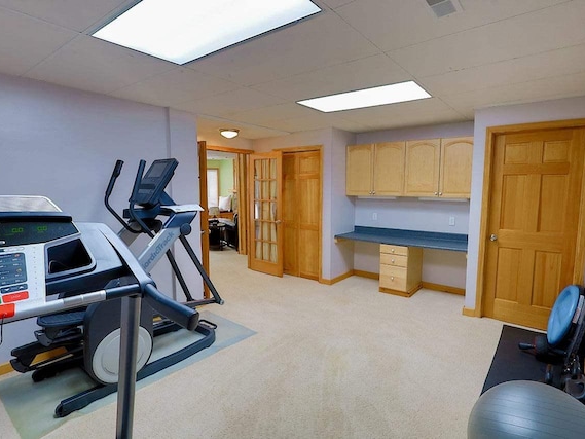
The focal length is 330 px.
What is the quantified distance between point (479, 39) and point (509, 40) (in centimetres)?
17

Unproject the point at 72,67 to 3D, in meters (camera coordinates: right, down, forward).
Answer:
(-1.50, -1.04, 2.31)

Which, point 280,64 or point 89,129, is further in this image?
point 89,129

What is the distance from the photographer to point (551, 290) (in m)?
3.20

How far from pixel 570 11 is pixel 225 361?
3.08 meters

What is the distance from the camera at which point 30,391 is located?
238 cm

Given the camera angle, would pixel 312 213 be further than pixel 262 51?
Yes

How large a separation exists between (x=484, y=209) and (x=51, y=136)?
4.05 m

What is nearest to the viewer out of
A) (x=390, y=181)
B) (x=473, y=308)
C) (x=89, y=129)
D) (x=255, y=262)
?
(x=89, y=129)

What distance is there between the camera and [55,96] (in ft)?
8.93

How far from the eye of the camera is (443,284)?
4488 millimetres

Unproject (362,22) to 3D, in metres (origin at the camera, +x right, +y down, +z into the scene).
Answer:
(0.35, -0.97, 1.62)

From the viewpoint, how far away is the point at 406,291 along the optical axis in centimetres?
424

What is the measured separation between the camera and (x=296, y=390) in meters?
2.36

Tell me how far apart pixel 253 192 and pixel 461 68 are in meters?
3.86

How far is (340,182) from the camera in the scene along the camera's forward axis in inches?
192

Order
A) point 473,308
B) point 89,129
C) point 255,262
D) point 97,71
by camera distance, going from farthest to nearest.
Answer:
point 255,262
point 473,308
point 89,129
point 97,71

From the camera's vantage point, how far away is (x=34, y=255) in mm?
1059

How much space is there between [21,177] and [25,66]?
0.81 meters

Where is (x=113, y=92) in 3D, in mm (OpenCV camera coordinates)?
(-1535, -1096, 2889)

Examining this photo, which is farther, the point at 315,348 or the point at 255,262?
the point at 255,262

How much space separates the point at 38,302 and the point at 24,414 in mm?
1837

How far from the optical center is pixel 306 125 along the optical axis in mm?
4430
